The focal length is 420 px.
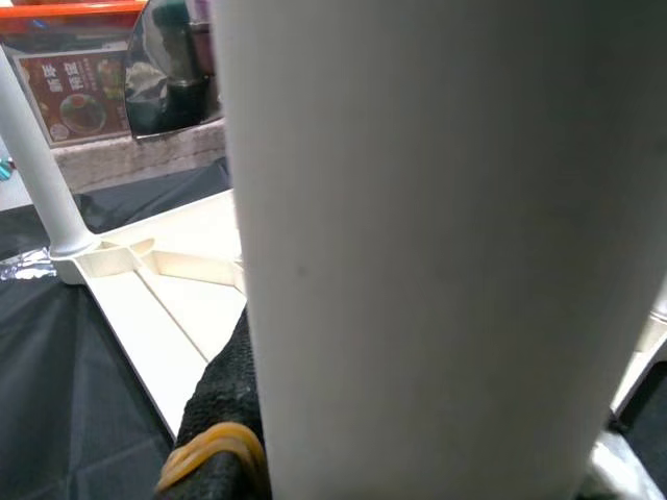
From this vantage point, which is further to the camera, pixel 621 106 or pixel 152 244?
pixel 152 244

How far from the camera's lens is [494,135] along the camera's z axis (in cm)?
4.0

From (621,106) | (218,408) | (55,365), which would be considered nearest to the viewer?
(621,106)

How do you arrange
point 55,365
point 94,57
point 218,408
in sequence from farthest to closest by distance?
point 94,57
point 55,365
point 218,408

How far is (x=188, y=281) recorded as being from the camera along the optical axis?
42.1 centimetres

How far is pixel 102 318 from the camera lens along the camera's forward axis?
0.436 m

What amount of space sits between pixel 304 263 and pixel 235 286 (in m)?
0.376

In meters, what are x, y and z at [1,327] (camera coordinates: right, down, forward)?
(-0.342, 0.084, 0.433)

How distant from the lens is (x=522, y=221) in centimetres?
4.3

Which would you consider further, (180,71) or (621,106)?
(180,71)

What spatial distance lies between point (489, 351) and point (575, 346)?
11 mm

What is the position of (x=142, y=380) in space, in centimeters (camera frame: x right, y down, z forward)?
(-14.2, 10.0, 31.0)

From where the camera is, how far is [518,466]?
5.6cm

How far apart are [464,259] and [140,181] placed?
0.803 meters

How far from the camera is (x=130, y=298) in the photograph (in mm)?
395

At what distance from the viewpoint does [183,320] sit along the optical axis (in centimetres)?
36.5

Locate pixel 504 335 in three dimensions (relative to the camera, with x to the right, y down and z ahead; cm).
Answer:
(1.9, 1.0, 4.8)

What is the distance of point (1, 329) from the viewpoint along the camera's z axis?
1.410 feet

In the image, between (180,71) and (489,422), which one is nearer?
(489,422)

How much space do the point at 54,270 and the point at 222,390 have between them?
0.550m

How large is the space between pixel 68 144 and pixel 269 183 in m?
1.177

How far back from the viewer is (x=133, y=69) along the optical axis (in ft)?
3.319
